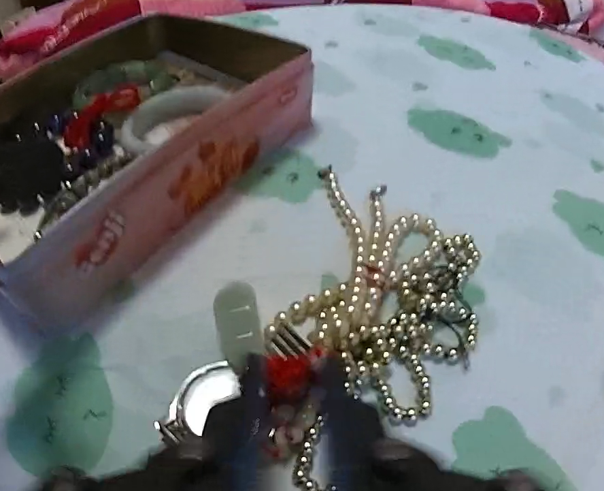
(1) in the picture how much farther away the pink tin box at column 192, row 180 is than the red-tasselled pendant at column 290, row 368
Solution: Around 6.3 cm.
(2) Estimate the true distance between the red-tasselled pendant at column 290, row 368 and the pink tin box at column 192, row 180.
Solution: Around 10.1 cm.
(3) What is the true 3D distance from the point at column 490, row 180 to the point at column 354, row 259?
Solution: Around 9.6 cm.
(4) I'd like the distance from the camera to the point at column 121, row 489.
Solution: Around 6.5 cm.
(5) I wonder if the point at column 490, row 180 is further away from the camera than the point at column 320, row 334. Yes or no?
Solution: Yes.
